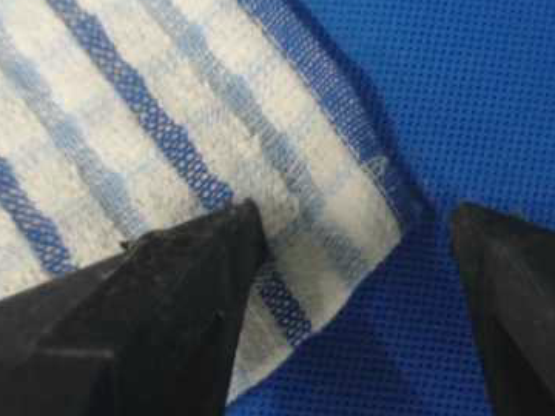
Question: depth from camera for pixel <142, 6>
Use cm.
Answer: 17.2 centimetres

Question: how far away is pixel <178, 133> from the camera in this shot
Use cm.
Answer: 16.7 centimetres

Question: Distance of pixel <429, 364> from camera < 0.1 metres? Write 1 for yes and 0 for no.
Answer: 0

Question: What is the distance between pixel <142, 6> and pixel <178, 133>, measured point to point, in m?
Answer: 0.024 metres

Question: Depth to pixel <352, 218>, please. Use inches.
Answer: 6.4 inches

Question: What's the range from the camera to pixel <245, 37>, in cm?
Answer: 16.9 centimetres

